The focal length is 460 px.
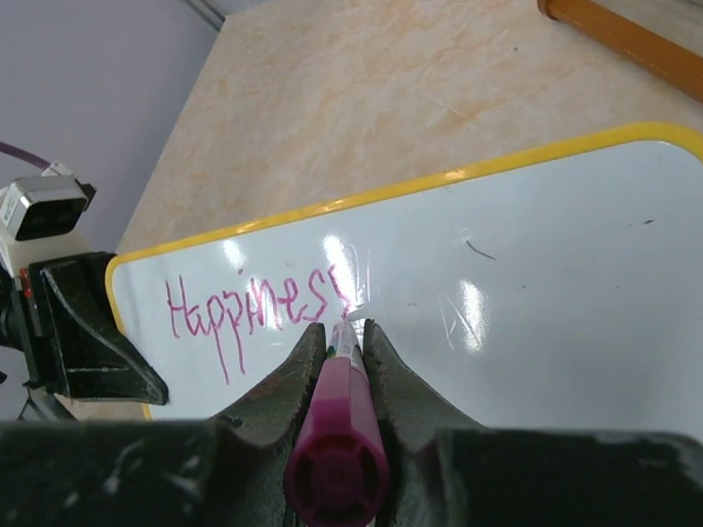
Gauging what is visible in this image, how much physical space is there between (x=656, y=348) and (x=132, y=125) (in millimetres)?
846

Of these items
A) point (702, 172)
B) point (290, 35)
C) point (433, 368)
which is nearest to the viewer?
point (702, 172)

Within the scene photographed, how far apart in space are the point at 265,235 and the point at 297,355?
130mm

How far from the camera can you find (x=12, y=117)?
67.6 cm

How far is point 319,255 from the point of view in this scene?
22.3 centimetres

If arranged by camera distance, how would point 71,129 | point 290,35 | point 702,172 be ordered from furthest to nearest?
point 71,129 > point 290,35 > point 702,172

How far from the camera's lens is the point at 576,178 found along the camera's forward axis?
154 mm

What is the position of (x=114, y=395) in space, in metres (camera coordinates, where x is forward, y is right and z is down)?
(0.335, -0.172, 0.096)

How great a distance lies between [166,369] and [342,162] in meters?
0.28

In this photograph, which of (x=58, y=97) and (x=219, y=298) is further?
(x=58, y=97)

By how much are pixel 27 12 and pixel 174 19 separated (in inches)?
8.90

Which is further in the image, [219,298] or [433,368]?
[219,298]

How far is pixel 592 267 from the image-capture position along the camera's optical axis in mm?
157

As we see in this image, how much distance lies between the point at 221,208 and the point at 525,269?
0.51 meters

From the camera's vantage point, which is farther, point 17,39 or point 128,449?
point 17,39

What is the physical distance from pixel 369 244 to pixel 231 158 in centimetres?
49.1

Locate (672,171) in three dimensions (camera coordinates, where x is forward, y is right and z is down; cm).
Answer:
(14.0, 10.0, -2.9)

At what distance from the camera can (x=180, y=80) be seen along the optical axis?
33.22 inches

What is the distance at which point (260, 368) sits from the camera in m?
0.27

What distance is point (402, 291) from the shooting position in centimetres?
20.3

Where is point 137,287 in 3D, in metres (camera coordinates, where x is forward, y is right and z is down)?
(0.314, -0.145, 0.016)

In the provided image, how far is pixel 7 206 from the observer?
0.32 metres

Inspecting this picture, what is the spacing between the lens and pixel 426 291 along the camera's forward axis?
19.6 centimetres
